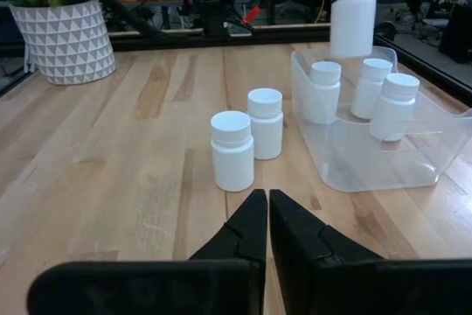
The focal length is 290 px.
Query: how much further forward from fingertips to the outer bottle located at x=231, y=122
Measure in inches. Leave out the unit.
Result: 6
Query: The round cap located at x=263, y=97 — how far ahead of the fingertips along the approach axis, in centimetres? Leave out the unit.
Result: 20
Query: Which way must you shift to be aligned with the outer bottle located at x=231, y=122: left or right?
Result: left
